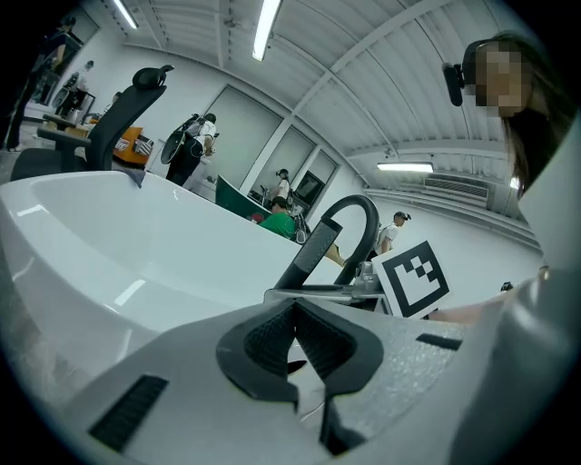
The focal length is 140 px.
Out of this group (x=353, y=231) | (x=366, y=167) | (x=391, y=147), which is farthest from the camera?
(x=353, y=231)

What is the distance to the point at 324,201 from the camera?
358.6 centimetres

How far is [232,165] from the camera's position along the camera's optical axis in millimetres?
2705

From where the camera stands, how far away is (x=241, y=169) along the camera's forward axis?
110.18 inches

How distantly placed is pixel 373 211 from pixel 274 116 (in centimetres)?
357.5

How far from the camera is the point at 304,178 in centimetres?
337.7

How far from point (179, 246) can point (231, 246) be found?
0.266 metres

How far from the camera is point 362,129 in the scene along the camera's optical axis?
2.178 meters

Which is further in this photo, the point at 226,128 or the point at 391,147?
the point at 226,128

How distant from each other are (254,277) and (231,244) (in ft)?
0.716

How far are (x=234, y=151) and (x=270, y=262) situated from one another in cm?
288.4

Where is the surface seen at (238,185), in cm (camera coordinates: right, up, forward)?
(-122.1, 104.2, 289.6)

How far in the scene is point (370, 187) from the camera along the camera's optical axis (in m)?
3.744

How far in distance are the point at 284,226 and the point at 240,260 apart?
2.888ft

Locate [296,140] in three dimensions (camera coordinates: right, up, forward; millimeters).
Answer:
(97, 2226, 2973)

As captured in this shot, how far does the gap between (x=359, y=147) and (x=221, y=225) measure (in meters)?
3.454

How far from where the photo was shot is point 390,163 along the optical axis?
221.2 centimetres

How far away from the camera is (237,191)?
6.930ft

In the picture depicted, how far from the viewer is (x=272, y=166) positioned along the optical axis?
302.5 centimetres

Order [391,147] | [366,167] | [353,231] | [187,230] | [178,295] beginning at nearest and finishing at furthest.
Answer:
[178,295], [187,230], [391,147], [366,167], [353,231]

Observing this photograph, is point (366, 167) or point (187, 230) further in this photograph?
point (366, 167)

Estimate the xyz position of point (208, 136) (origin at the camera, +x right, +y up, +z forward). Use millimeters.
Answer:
(-1142, 1296, 1474)

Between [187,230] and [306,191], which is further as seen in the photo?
[306,191]
